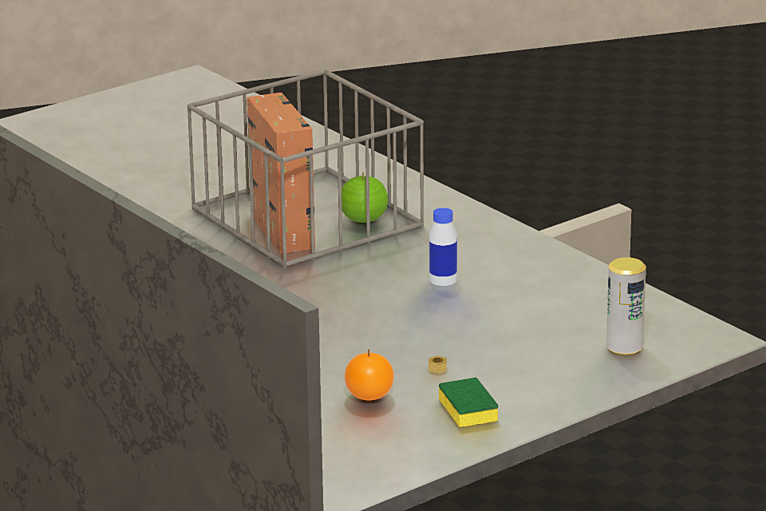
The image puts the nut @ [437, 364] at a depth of 3.68 m.
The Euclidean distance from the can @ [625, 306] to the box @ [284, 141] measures 0.62 m.
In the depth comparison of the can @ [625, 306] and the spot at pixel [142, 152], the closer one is the can @ [625, 306].
